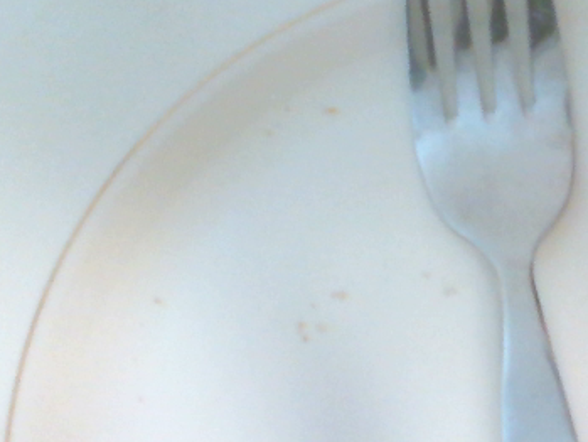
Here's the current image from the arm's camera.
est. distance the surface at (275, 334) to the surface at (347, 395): 17 mm
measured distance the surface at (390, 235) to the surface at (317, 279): 15 mm
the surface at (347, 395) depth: 177 mm
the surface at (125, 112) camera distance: 188 mm
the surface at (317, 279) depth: 183 mm
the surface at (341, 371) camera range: 178 mm
